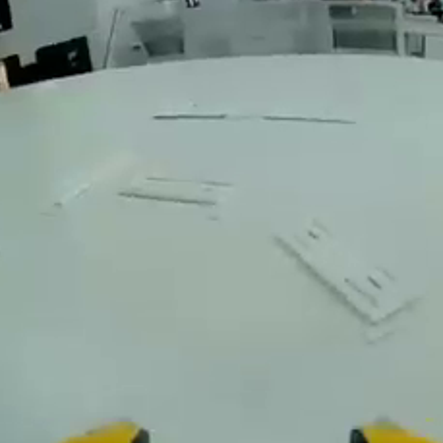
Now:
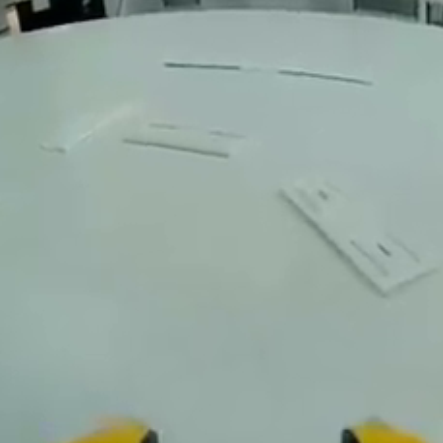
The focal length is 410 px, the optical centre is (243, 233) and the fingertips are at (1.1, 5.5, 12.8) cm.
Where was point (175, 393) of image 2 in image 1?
[174, 426]
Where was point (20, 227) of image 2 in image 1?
[20, 281]
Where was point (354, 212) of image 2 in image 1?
[345, 249]
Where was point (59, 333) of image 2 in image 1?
[61, 377]
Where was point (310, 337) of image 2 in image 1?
[306, 369]
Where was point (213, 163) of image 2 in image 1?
[206, 212]
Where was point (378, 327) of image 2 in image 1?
[371, 356]
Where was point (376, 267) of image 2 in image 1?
[367, 300]
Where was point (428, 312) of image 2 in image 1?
[420, 337]
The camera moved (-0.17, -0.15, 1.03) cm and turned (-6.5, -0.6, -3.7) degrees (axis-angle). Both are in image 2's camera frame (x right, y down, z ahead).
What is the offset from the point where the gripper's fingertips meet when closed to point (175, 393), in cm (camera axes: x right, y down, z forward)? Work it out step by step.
Match in image 1: (174, 426)
Lens distortion: too large to triangulate
Estimated depth ≈ 15.5 cm
Right of the camera ≈ -2.7 cm
Down from the camera ≈ 6.4 cm
From the fingertips = (right, down, depth) - fingertips = (-2.7, 6.4, 15.5) - (1.1, 5.5, 12.8) = (-3.8, 0.9, 2.7) cm
Between the fingers? no
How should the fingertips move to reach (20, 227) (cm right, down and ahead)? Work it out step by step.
Match in image 1: (20, 281)
Lens distortion: too large to triangulate
Estimated depth ≈ 25.4 cm
Right of the camera ≈ -15.4 cm
Down from the camera ≈ -0.5 cm
From the fingertips = (right, down, depth) - fingertips = (-15.4, -0.5, 25.4) - (1.1, 5.5, 12.8) = (-16.5, -6.0, 12.6) cm
Between the fingers? no
